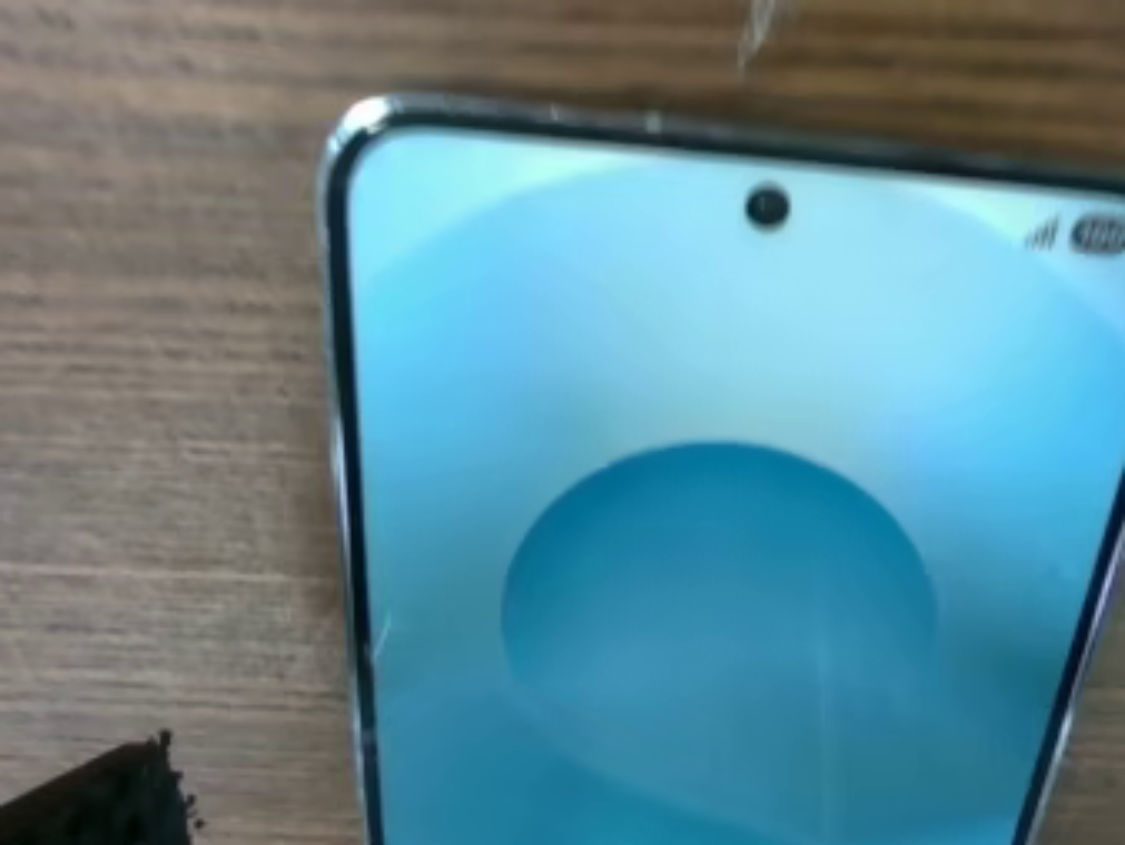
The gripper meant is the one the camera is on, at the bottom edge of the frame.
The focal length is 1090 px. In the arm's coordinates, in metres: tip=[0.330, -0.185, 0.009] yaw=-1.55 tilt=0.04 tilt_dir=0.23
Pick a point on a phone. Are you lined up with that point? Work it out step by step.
Phone: at (759, 372)
Where the gripper would land: (705, 689)
Error right in the image ≈ 0.005 m
Error up in the image ≈ 0.035 m
Image right, in the arm's axes = (cos(yaw), sin(yaw)) = (cos(-1.55), sin(-1.55)) = (0.021, -1.000)
Image up, in the arm's axes = (-sin(yaw), cos(yaw)) = (1.000, 0.021)
Move = error right × image right + error up × image up = 0.005 × (0.021, -1.000) + 0.035 × (1.000, 0.021) = (0.035, -0.004) m
New position = tip + move = (0.330, -0.185) + (0.035, -0.004) = (0.365, -0.189) m
Distance to move = √(0.035² + (-0.004)²) = 0.035 m
Lined up (within 0.02 m)? 0.035 ≥ 0.02, so no
